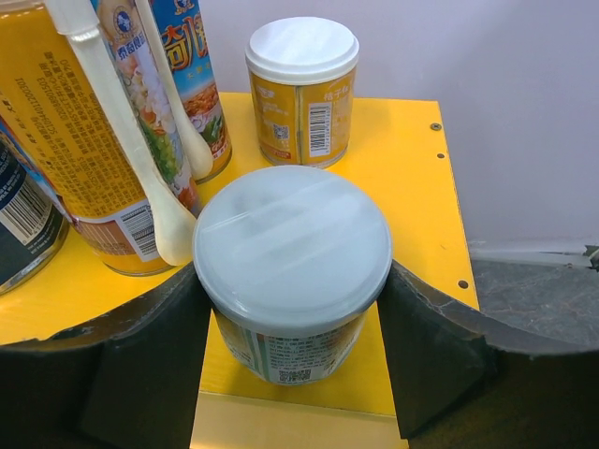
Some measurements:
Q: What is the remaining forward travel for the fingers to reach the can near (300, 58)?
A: 11.2 cm
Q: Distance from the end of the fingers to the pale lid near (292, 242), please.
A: 3.6 cm
